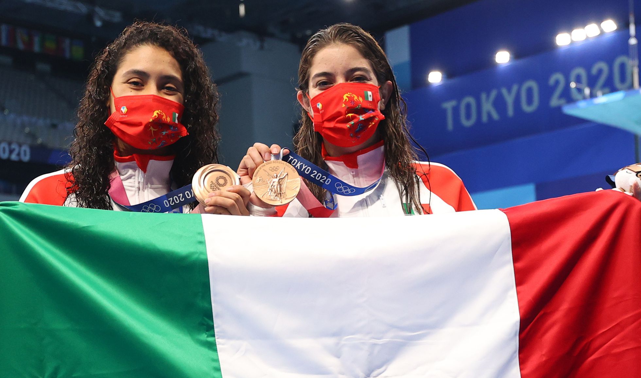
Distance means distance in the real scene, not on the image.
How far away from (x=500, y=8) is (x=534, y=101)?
1323 millimetres

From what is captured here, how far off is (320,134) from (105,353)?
1.06m

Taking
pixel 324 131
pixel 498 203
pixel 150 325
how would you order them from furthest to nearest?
1. pixel 498 203
2. pixel 324 131
3. pixel 150 325

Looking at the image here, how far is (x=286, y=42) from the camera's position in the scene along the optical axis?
32.8 ft

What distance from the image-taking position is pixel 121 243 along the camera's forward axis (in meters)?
1.55

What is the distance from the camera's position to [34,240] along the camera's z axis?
1.51 metres

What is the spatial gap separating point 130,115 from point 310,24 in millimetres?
7893

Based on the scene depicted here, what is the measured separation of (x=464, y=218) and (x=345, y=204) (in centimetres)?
49

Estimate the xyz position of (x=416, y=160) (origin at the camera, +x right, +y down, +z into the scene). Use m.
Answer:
(0.32, -0.09, 2.30)

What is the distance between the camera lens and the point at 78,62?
9.36m

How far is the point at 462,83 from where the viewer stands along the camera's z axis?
28.7 ft

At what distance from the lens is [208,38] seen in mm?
9461

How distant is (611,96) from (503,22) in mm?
3538

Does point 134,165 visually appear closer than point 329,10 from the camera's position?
Yes

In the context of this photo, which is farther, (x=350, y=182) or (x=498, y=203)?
(x=498, y=203)

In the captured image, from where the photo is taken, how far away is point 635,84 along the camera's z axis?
6445 millimetres

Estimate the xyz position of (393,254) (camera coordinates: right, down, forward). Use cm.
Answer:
(17, 15, 165)

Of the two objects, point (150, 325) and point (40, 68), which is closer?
point (150, 325)

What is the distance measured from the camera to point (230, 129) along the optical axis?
975 centimetres

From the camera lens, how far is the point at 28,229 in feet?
4.99

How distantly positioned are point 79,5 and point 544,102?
217 inches

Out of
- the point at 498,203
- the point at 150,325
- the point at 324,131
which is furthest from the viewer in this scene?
the point at 498,203

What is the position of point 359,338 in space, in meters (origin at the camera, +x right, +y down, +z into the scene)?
(0.09, 0.34, 1.58)
